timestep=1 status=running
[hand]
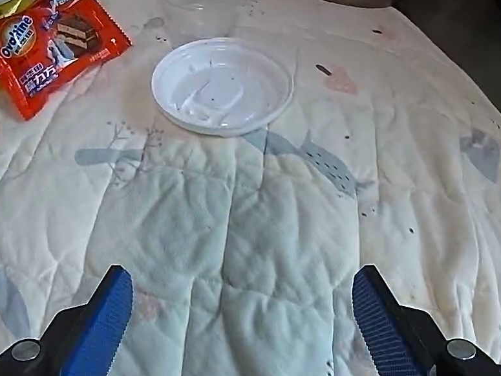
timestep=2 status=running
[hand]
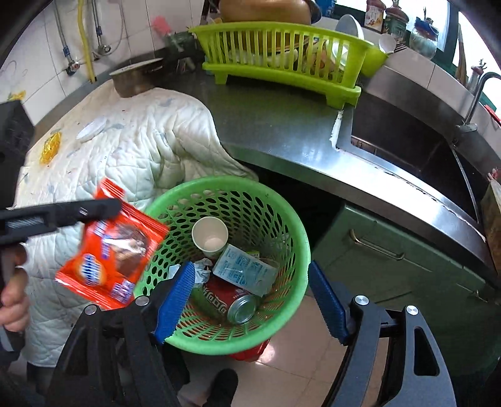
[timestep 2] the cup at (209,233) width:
0.071 m
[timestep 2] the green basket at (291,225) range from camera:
0.278 m
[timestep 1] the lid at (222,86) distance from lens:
0.282 m
